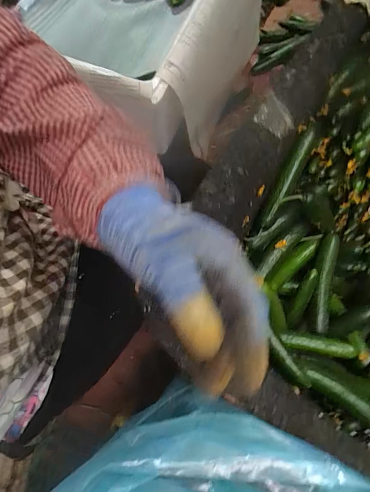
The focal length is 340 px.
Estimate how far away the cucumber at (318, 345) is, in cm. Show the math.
Edge pixels: (280, 336), (356, 352)
Physical size ≈ 13.2 cm
Apparent size = √((356 − 280)² + (352 − 336)²) = 78 px
Depth = focal length × physical size ÷ apparent size = 340 × 13.2 ÷ 78 = 57.5 cm
